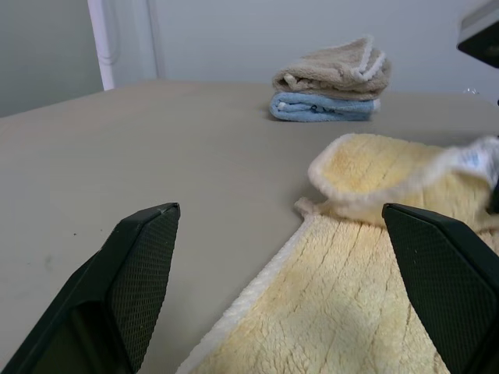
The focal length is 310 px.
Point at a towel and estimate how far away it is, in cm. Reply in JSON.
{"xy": [288, 105], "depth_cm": 46.2}
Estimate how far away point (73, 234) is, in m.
0.22
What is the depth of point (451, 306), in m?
0.07
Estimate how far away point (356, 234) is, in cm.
19.7
